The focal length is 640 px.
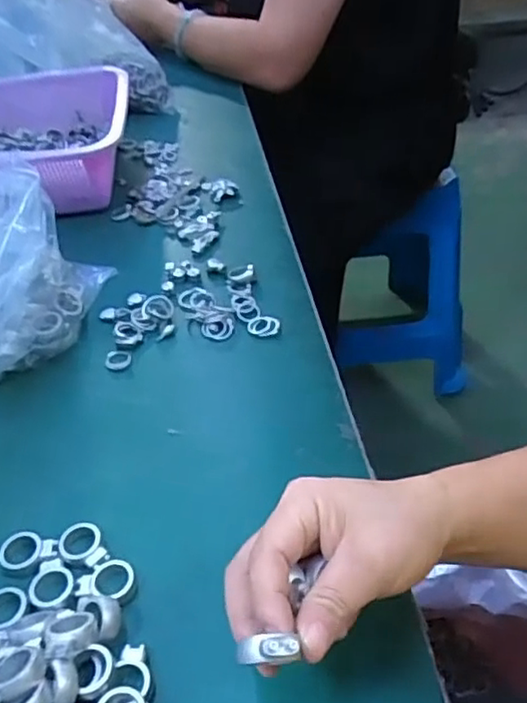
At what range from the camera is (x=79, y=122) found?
0.801 metres

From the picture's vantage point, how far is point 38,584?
0.373 metres

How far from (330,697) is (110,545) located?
15.9 cm

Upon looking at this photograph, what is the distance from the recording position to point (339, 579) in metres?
0.279

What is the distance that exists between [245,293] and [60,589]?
0.961ft

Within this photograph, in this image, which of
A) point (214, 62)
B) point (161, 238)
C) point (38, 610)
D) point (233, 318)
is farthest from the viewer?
point (214, 62)

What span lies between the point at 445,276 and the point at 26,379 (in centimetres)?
96.1

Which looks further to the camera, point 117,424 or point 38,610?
point 117,424

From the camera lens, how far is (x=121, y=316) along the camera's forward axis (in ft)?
1.855

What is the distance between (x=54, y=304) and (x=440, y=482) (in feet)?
1.172

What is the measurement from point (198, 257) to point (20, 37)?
413 millimetres

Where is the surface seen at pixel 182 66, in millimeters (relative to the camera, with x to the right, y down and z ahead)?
(-117, -414, 984)

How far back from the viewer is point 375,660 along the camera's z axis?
33.4 cm

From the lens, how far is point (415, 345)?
134.7 cm

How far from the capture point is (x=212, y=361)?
1.717 feet

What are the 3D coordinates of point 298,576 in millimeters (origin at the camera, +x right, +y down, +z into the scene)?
(16, 105, 293)

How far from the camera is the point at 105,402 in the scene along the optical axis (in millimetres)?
496

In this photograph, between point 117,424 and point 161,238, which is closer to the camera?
point 117,424

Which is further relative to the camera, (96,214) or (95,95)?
(95,95)

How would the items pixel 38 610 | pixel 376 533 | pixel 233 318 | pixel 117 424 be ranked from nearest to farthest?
pixel 376 533 < pixel 38 610 < pixel 117 424 < pixel 233 318

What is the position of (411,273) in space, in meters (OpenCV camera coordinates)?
(0.385, -0.196, 1.672)

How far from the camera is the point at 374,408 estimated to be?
4.547ft

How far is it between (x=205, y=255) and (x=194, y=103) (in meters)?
0.370
